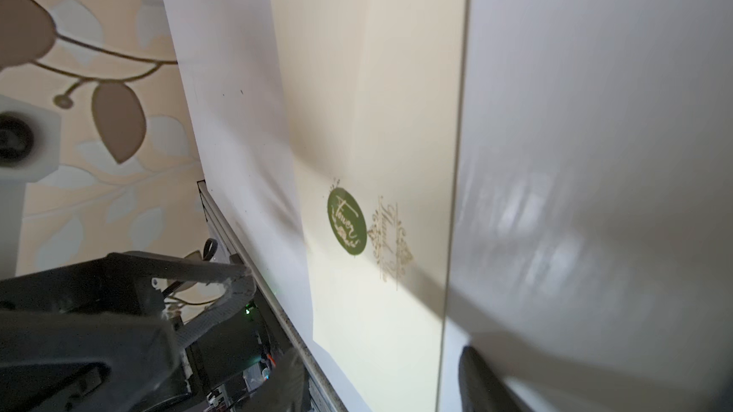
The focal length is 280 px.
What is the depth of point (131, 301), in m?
0.17
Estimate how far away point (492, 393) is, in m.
0.08
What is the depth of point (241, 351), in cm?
29.1
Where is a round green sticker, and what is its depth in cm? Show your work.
Location: (346, 217)
Edge pixels: (334, 188), (359, 253)
Span in the image = √((359 − 334)² + (253 − 188)²) = 70 px
Actual span ≈ 3.1 cm
Distance = focal length × actual span ÷ span in the image = 280 × 3.1 ÷ 70 = 12.4 cm
